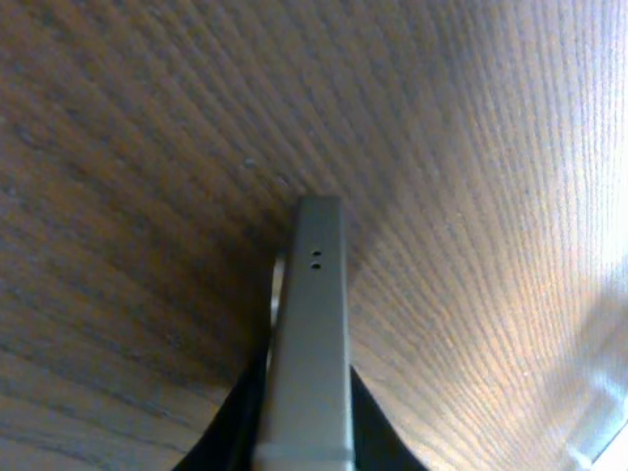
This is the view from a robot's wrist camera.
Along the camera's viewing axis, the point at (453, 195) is 0.108 m out.
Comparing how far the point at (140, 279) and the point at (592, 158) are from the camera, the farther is the point at (592, 158).
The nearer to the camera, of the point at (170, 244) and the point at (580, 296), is the point at (170, 244).
